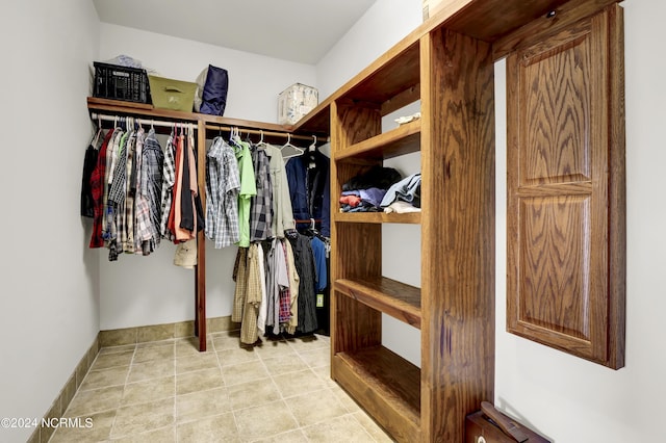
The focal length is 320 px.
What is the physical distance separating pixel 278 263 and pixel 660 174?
2.22 meters

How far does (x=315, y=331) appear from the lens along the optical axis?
295 centimetres

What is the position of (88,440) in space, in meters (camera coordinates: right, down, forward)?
(-1.16, 1.04, 1.51)

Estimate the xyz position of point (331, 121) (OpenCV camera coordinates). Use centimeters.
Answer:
(-1, -65, 206)

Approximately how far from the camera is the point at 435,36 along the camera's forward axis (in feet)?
4.30

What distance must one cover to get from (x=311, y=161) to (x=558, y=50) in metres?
2.01

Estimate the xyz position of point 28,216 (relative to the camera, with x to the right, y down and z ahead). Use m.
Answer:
(-1.29, -0.02, 1.35)

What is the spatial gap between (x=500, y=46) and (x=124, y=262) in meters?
3.02

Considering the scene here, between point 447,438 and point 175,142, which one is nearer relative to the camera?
point 447,438

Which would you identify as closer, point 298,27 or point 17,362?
point 17,362

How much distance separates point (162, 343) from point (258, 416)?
147 centimetres

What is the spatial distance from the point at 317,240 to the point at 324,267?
25cm

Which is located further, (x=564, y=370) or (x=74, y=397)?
(x=74, y=397)

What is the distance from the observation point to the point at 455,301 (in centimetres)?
133

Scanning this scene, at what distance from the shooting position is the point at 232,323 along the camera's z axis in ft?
10.0

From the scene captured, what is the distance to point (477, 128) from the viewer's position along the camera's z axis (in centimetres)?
139

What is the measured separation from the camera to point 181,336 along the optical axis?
2.86 meters

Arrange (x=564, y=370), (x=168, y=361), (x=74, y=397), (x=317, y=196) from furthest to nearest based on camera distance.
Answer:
(x=317, y=196) → (x=168, y=361) → (x=74, y=397) → (x=564, y=370)

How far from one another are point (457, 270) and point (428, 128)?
60 cm

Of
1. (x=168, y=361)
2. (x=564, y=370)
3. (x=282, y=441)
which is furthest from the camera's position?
(x=168, y=361)

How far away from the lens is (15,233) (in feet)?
4.06

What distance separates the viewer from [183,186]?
7.53 feet

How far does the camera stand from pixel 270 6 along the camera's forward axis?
240cm
